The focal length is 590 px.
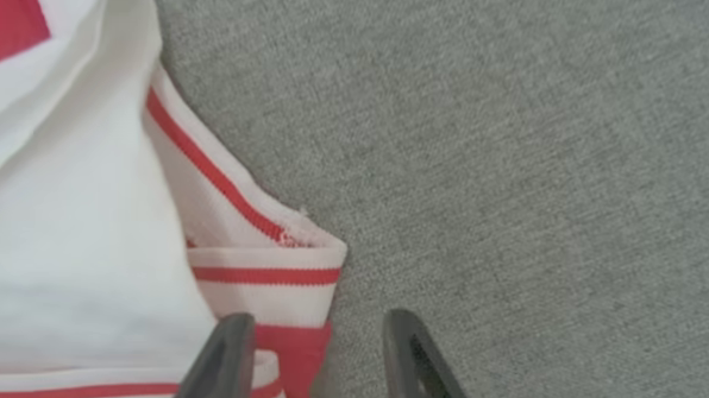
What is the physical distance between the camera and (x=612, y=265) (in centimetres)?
12.6

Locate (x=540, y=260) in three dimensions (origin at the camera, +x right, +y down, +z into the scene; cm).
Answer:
(4.0, 1.3, 12.8)

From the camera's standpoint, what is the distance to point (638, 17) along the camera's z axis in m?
0.13

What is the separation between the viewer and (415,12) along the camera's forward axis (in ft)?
0.46

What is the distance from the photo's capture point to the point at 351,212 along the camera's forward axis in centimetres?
13.3

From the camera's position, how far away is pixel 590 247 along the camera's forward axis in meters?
0.13

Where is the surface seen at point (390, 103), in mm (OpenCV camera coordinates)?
(8, -21, 136)

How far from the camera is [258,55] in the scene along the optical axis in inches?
5.60

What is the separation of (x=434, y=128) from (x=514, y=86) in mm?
19

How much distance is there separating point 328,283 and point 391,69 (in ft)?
0.16

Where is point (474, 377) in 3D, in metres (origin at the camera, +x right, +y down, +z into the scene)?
(0.027, 0.040, 0.127)

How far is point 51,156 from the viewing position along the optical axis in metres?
0.14

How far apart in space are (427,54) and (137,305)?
0.280ft

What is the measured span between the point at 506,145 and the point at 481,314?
0.04m

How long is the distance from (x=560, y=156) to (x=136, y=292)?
9.7 cm

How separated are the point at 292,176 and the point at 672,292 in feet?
0.28

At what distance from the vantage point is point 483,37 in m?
0.14

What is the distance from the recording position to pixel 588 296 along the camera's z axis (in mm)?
126
